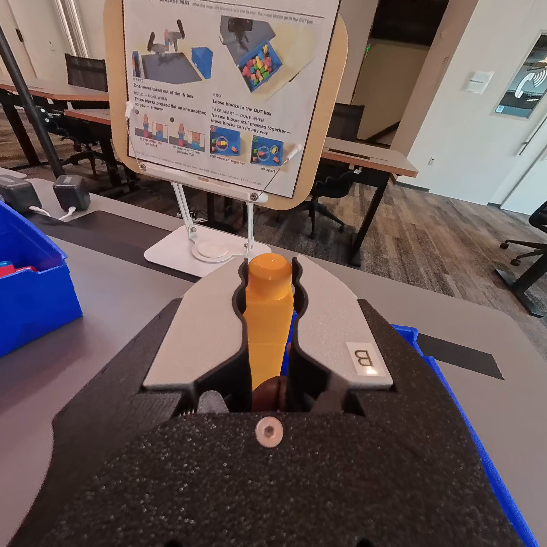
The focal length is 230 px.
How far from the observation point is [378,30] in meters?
4.762

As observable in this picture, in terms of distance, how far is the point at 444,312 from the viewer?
0.447 metres

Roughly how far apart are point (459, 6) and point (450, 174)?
2.266 metres

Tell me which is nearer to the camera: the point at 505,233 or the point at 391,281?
the point at 391,281

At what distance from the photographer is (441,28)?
3893 millimetres

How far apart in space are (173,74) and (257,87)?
0.400 feet

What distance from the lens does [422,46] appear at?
4.569 m

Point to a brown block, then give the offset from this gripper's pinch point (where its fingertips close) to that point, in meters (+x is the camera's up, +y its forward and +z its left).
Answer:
[269, 393], offset (-0.100, 0.031, 0.001)

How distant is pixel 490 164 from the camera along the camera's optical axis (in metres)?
3.482

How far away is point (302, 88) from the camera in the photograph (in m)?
0.290

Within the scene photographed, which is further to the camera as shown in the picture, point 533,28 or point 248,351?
point 533,28

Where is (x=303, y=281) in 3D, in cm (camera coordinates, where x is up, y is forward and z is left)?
(-0.4, 10.4, -1.4)

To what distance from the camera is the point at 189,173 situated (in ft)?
1.194

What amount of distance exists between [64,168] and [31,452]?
3.385 metres

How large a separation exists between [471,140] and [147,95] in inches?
184.49

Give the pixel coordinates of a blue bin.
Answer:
(438, 373)

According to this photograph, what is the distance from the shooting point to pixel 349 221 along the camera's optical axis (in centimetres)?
250.7

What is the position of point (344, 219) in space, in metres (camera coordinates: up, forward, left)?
(0.587, 2.509, -0.780)

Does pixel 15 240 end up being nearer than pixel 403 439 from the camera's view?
No
